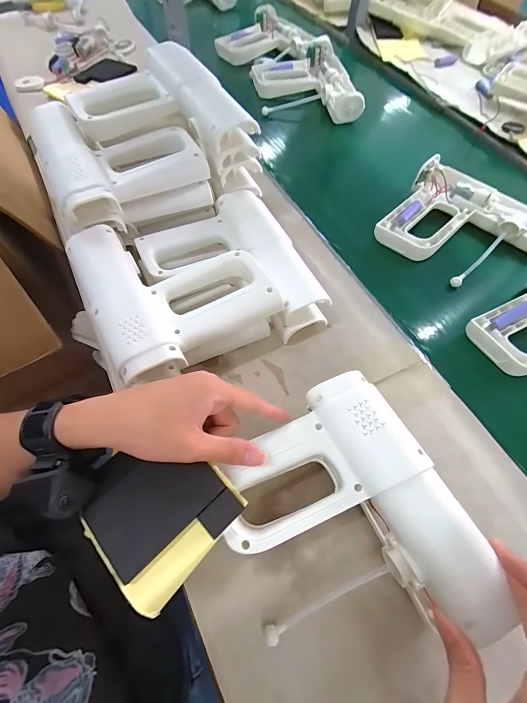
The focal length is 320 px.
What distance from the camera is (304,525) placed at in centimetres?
25.6

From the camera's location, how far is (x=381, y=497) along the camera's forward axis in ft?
0.842

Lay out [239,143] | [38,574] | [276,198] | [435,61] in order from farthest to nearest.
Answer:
1. [435,61]
2. [276,198]
3. [239,143]
4. [38,574]

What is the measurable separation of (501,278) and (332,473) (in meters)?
0.365

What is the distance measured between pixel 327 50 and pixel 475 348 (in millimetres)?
694

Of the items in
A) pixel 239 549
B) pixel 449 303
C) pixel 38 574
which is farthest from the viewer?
pixel 449 303

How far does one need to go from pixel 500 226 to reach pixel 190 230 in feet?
1.438

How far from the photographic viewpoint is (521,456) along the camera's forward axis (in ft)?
1.238

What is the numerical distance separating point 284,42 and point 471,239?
2.085 feet

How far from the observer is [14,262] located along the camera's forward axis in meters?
0.457

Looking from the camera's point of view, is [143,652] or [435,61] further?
[435,61]

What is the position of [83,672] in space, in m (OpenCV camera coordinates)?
(-0.160, 0.286, 0.289)

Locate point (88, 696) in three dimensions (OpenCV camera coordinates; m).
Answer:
(-0.150, 0.297, 0.280)

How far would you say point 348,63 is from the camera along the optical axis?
2.584 ft

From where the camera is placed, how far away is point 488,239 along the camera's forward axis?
0.468 metres

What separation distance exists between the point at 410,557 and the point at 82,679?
30.4 cm

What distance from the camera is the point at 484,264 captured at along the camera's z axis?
452mm

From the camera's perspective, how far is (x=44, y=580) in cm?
32.7

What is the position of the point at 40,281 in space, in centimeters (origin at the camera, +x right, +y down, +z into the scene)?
(-33.3, -10.4, 48.4)

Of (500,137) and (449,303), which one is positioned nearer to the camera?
(449,303)

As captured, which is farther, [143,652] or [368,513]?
[143,652]

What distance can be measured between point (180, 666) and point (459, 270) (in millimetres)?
594

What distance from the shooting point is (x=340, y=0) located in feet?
2.677
